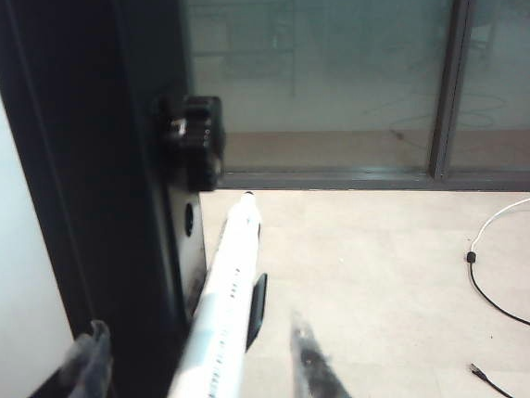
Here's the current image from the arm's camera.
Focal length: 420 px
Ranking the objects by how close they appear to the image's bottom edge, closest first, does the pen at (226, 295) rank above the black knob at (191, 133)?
Yes
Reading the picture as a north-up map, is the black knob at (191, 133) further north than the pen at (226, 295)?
Yes
